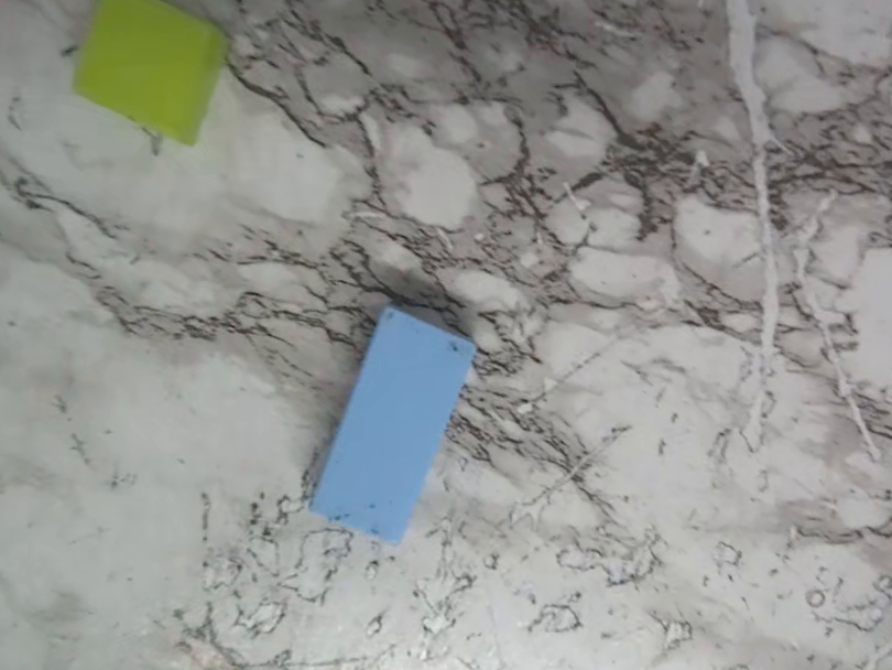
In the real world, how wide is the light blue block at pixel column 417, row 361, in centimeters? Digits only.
3
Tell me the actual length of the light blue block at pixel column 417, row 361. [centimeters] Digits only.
6
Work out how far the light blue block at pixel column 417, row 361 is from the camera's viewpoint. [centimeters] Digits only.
21
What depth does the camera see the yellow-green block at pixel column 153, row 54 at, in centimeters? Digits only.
20
